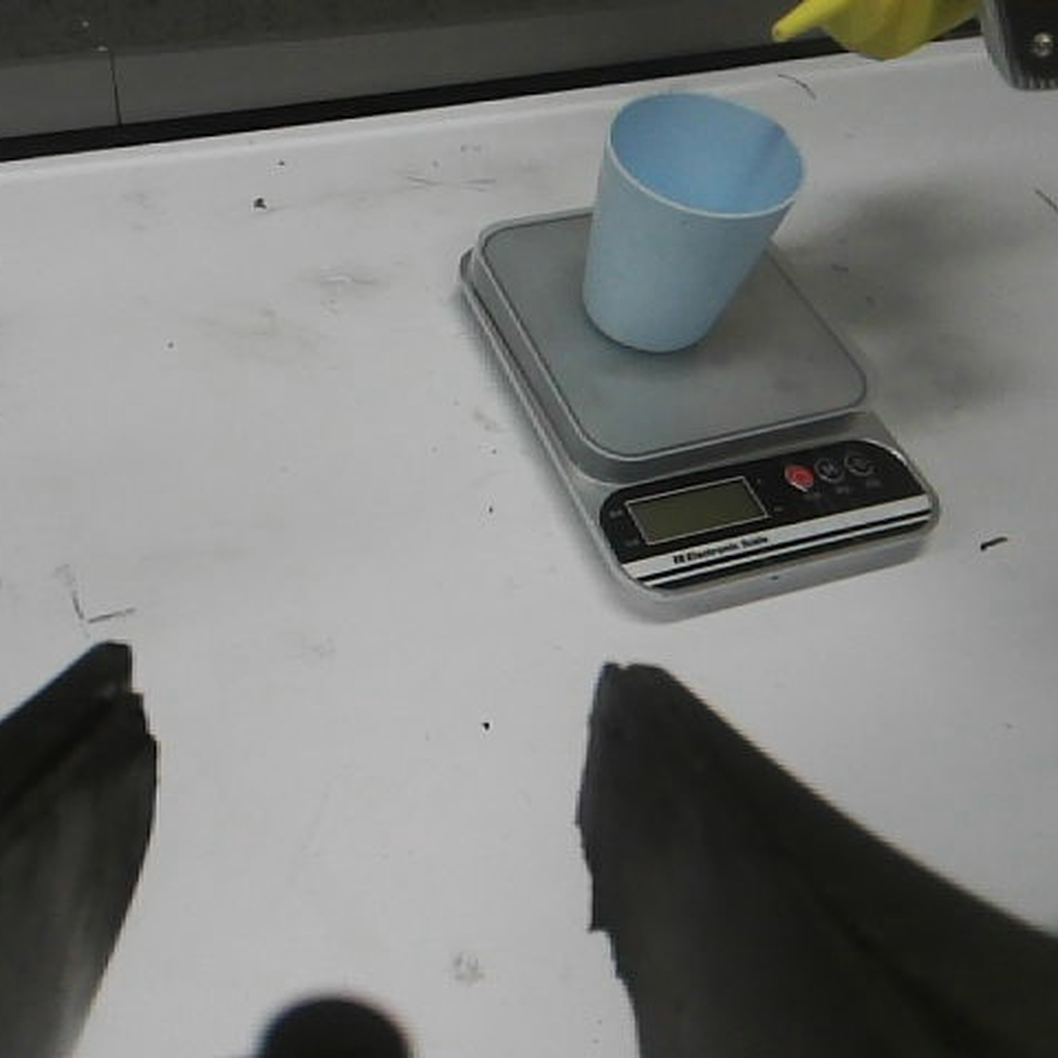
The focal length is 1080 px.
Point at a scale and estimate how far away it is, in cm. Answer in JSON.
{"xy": [730, 468], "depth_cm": 44.3}
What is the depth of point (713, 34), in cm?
66.4
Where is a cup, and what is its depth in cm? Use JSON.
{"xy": [702, 170], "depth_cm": 44.4}
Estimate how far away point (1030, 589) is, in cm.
44.7
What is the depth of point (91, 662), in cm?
10.8
